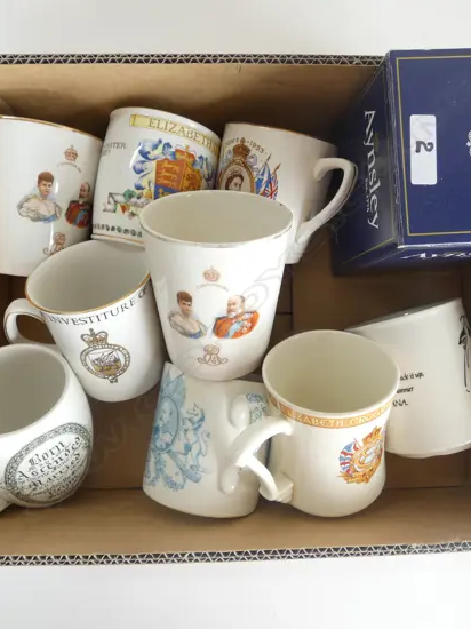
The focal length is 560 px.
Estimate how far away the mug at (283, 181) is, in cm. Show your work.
Edges: (226, 124), (335, 214)
Actual size ≈ 9.7 cm
Size in pixels = sqrt((335 - 226)^2 + (214 - 124)^2) = 141 px
Distance from the camera = focal length * actual size / size in pixels = 560 * 9.7 / 141 = 38.5 cm
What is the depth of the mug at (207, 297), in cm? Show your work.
Edges: (216, 189), (217, 381)
Actual size ≈ 11.7 cm
Size in pixels = sqrt((217 - 216)^2 + (381 - 189)^2) = 192 px
Distance from the camera = focal length * actual size / size in pixels = 560 * 11.7 / 192 = 34.1 cm
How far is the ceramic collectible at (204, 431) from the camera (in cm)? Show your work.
Edges: (237, 379), (212, 518)
Actual size ≈ 9.5 cm
Size in pixels = sqrt((237 - 212)^2 + (518 - 379)^2) = 141 px
Distance from the camera = focal length * actual size / size in pixels = 560 * 9.5 / 141 = 37.7 cm
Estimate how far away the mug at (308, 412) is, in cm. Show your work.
Edges: (345, 331), (296, 509)
Actual size ≈ 11.9 cm
Size in pixels = sqrt((345 - 296)^2 + (509 - 331)^2) = 185 px
Distance from the camera = focal length * actual size / size in pixels = 560 * 11.9 / 185 = 36.0 cm
